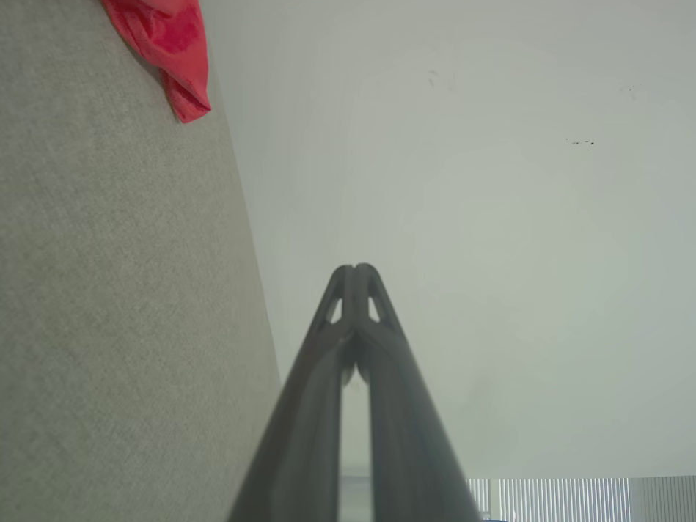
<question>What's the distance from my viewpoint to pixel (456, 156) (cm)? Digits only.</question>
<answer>54</answer>
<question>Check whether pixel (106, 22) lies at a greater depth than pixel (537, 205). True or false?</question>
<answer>False.</answer>
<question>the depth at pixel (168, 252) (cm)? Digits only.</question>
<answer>25</answer>
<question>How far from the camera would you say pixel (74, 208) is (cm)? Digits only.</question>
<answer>18</answer>
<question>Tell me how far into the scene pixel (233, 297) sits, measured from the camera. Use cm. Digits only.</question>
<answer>37</answer>
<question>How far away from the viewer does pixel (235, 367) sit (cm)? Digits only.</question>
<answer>37</answer>
